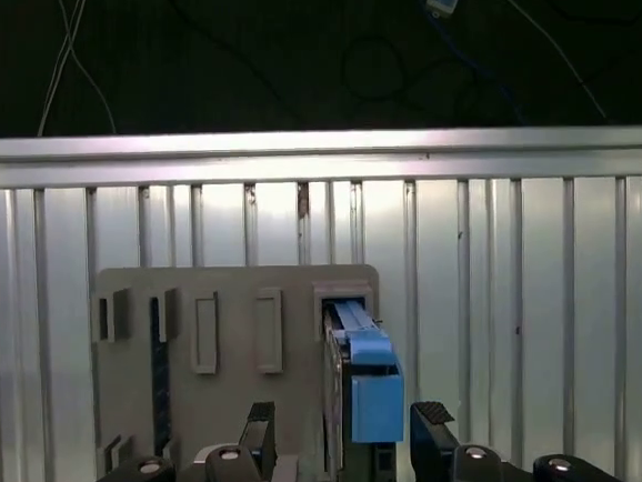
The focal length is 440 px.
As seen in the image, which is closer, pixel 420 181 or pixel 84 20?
pixel 420 181

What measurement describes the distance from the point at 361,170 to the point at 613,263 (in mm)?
203

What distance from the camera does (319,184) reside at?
1.082 feet

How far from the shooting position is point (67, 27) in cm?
116.3

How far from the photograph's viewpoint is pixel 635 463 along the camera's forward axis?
331 millimetres

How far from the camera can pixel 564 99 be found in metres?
1.172

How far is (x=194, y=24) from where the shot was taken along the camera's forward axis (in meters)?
1.165

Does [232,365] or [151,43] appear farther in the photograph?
[151,43]

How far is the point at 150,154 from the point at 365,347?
0.240 m

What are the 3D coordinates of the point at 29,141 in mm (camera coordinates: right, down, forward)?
(-219, -75, 327)

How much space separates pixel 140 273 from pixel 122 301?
2.3 centimetres

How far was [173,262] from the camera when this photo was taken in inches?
12.98

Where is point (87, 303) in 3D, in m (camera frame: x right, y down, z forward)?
(-0.177, 0.047, 0.328)

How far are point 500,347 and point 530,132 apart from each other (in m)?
0.162

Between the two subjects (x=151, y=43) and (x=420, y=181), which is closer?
(x=420, y=181)

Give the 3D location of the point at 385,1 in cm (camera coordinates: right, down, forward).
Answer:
(16.9, -62.4, 115.7)

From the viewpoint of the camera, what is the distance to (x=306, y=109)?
117.1cm

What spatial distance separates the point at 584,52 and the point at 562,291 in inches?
44.00

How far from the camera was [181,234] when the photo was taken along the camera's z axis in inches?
12.94

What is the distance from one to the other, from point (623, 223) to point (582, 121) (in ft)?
3.315

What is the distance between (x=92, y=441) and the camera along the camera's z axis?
0.328 meters
